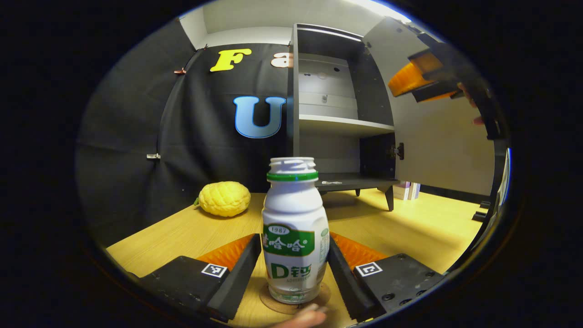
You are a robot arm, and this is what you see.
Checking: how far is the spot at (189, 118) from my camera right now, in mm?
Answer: It's about 701 mm away.
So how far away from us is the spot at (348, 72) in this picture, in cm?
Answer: I'd say 65.2 cm.
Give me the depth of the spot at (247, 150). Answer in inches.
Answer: Depth: 31.3 in.
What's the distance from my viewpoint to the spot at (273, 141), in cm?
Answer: It's 81.2 cm away.
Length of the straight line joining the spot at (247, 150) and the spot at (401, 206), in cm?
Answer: Roughly 83.9 cm.
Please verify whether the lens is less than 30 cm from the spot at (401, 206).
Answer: no
